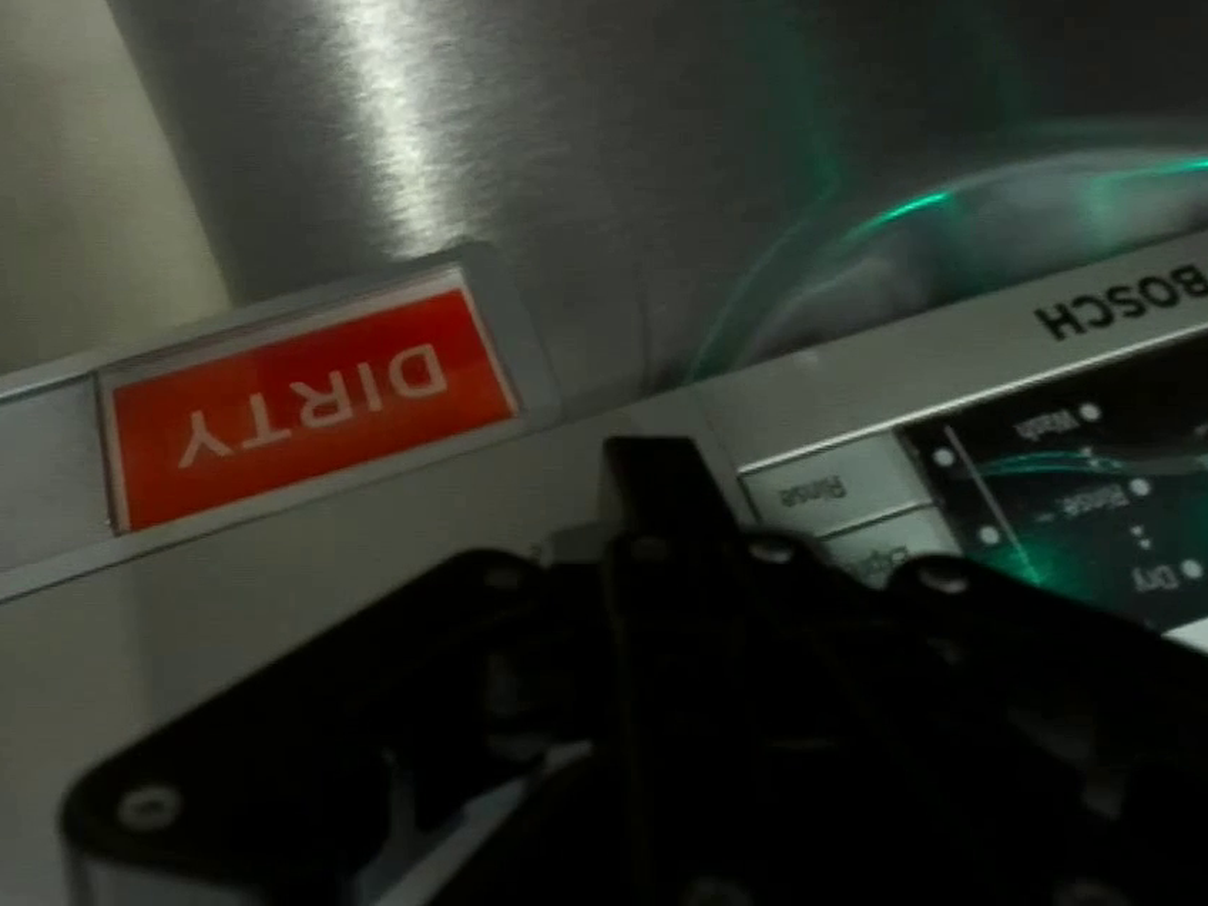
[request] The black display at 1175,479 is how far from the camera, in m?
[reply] 0.178 metres
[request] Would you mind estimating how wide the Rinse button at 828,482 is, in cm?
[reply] 1.4 centimetres
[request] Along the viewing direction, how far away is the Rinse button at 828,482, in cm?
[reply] 17.9 centimetres
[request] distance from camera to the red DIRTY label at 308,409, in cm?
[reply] 20.5 centimetres
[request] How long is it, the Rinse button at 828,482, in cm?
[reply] 2.8 centimetres
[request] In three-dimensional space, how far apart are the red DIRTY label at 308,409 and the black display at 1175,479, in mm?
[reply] 154 millimetres
